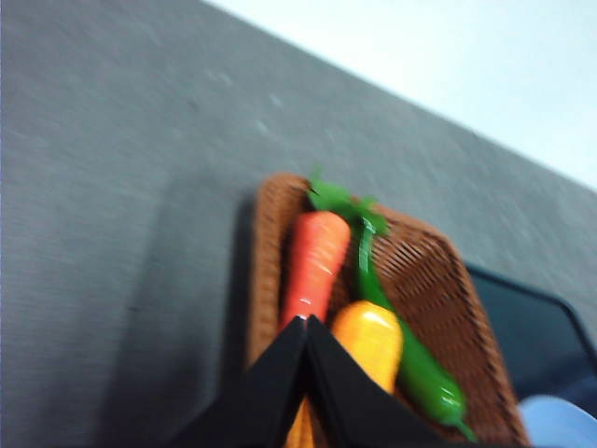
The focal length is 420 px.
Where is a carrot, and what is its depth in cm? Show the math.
Pixel: (316, 266)
Opposite edges: (289, 268), (336, 275)
Size in the image = sqrt((336 - 289)**2 + (275 - 268)**2) = 48 px
Real size ~ 3.4 cm
Depth = focal length * real size / size in the image = 420 * 3.4 / 48 = 29.8 cm
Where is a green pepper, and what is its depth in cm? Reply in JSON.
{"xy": [410, 374], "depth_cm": 30.5}
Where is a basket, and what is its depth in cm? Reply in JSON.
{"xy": [429, 281], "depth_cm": 38.2}
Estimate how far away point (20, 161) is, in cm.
30.1
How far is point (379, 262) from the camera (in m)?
0.391
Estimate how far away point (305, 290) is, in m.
0.287
